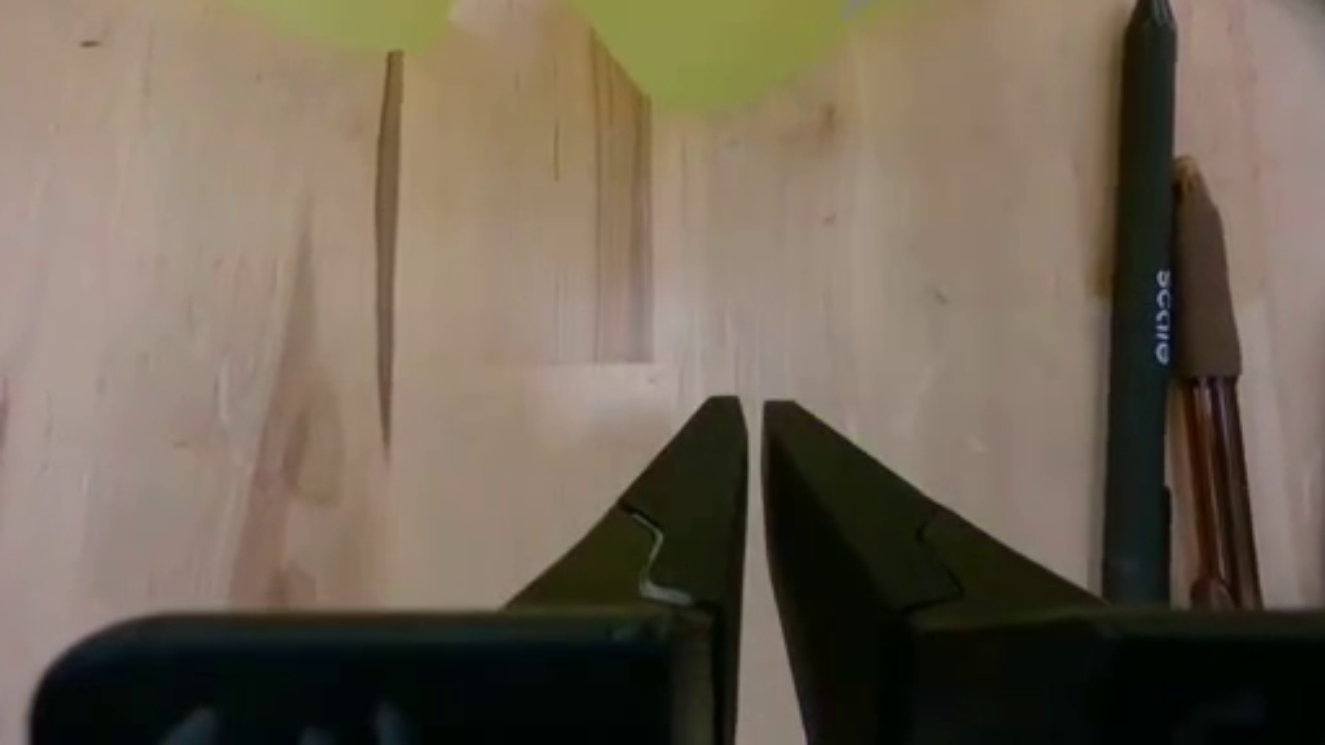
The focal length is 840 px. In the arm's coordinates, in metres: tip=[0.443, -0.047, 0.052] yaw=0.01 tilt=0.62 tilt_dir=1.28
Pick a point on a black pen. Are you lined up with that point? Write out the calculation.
Black pen: at (1145, 301)
Spot straight below the gripper: (693, 449)
Gap right in the picture ≈ 0.087 m
Gap up in the picture ≈ 0.028 m
Picture right, in the arm's axes = (cos(yaw), sin(yaw)) = (cos(0.01), sin(0.01)) = (1.000, 0.010)
Picture up, in the arm's axes = (-sin(yaw), cos(yaw)) = (-0.010, 1.000)
Move = gap right · picture right + gap up · picture up = 0.087 · (1.000, 0.010) + 0.028 · (-0.010, 1.000) = (0.087, 0.029) m
Target = tip + move = (0.443, -0.047) + (0.087, 0.029) = (0.530, -0.018) m
Length of the move = √(0.087² + 0.029²) = 0.092 m
Lined up (within 0.02 m)? 0.092 ≥ 0.02, so no
